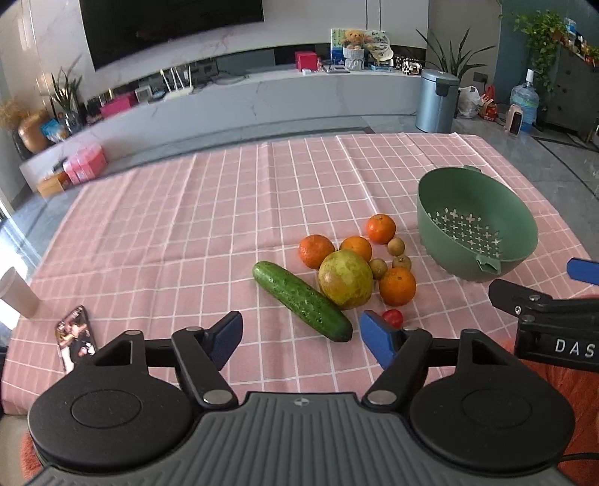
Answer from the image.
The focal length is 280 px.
<question>How wide must the gripper open to fit around the cucumber in centimetres? Number only.</question>
<answer>3.5</answer>
<question>What is the depth value of the phone near [75, 340] in centimetres? Number only.</question>
<answer>29.7</answer>
